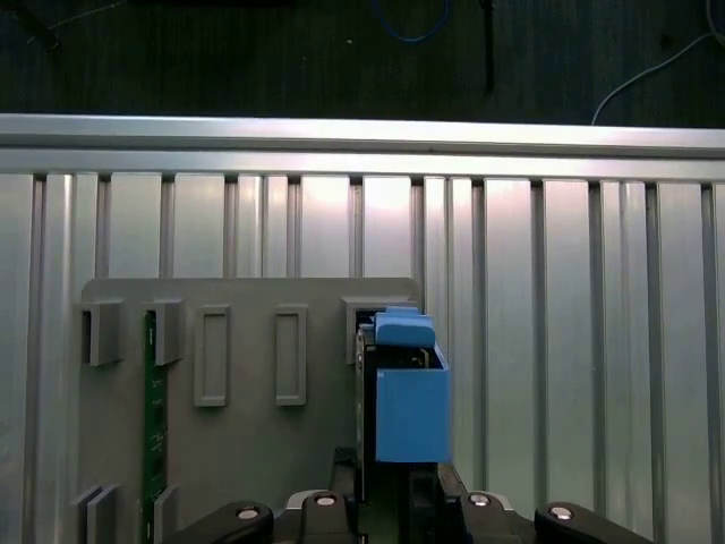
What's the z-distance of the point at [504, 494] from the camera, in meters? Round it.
approximately 0.28 m

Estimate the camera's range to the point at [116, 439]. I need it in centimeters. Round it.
approximately 26 cm

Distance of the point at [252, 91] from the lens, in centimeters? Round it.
approximately 112 cm

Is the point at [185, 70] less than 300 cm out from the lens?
yep

